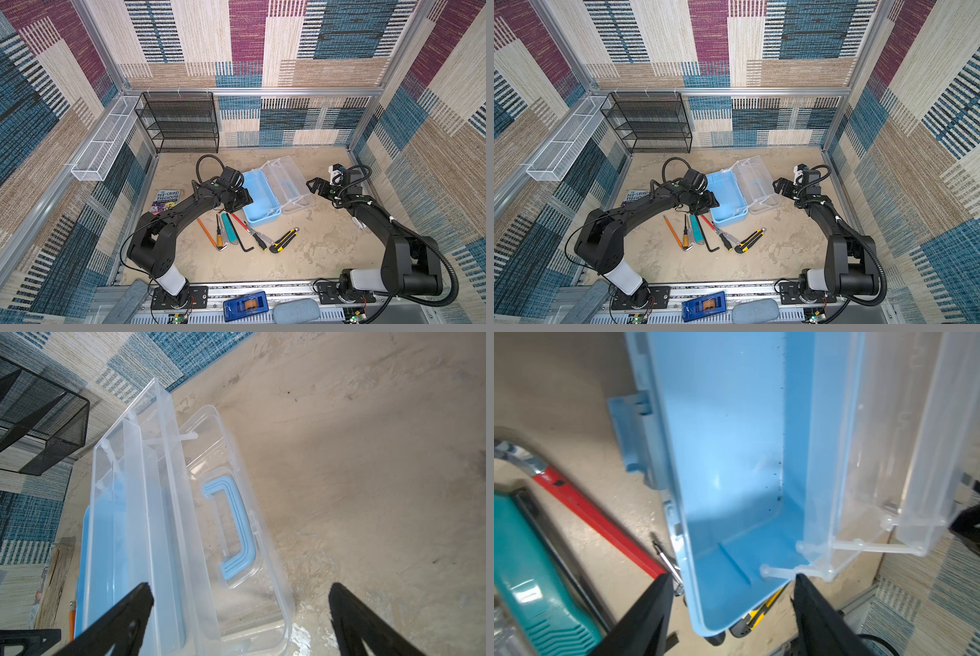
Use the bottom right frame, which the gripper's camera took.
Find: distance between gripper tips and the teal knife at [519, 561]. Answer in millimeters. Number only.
136
